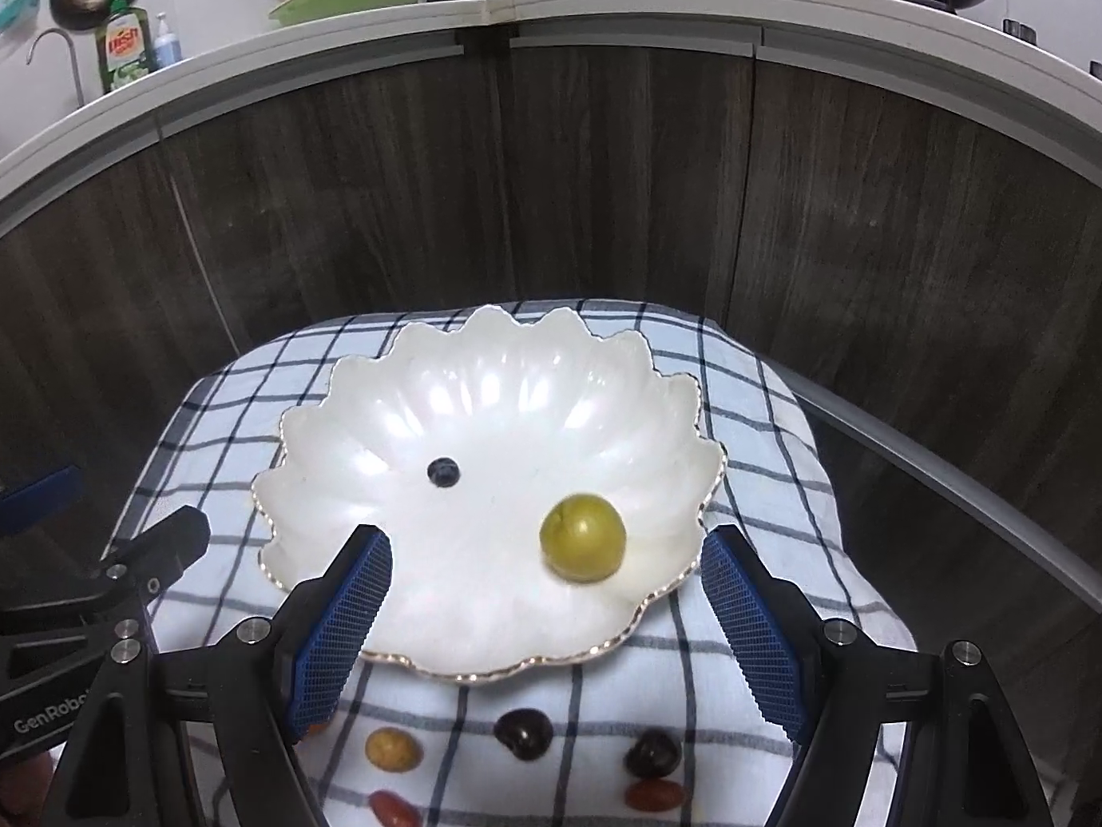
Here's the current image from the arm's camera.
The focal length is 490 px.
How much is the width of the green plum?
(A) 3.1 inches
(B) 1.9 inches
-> (B) 1.9 inches
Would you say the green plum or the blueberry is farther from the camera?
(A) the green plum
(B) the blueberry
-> (B) the blueberry
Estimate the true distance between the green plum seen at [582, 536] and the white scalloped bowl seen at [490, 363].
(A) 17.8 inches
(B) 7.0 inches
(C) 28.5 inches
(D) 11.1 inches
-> (B) 7.0 inches
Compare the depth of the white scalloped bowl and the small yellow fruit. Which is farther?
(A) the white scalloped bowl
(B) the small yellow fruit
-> (A) the white scalloped bowl
